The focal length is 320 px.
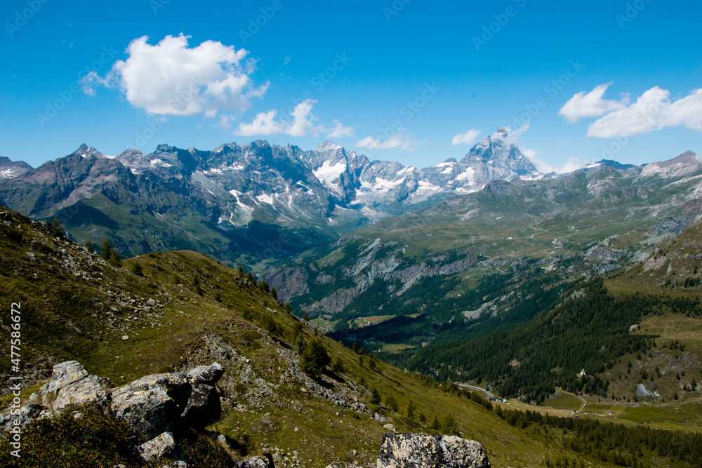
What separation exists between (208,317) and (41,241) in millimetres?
25374

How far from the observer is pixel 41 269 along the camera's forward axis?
41.7 m

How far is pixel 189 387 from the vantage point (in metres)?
22.1

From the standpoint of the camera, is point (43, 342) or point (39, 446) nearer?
point (39, 446)

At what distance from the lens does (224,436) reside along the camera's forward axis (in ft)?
80.5

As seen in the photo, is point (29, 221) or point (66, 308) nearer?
point (66, 308)

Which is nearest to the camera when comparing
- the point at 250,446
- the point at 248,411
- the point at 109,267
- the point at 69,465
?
the point at 69,465

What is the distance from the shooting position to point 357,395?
53.6m

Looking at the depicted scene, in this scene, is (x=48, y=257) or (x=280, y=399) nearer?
(x=280, y=399)

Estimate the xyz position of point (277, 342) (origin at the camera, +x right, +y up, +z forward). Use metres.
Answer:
(-12.57, -18.64, 55.44)

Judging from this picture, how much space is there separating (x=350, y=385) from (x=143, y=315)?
118ft

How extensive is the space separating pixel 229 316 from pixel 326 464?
111 feet

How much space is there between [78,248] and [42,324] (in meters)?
22.5

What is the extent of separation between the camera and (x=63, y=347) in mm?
33250

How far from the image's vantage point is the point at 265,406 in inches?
1342

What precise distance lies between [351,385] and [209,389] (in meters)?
41.1

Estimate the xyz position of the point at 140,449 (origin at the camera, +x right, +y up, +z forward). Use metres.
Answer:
(-11.43, -11.68, 17.53)

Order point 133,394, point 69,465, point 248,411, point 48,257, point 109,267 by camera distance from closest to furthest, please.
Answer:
1. point 69,465
2. point 133,394
3. point 248,411
4. point 48,257
5. point 109,267

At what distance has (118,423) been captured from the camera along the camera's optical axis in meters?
17.6

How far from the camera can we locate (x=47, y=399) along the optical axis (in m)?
18.6

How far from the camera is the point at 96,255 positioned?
56.2 meters

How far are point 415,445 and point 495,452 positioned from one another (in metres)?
58.4

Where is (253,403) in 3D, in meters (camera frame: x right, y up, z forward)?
(-10.22, -17.87, 34.03)
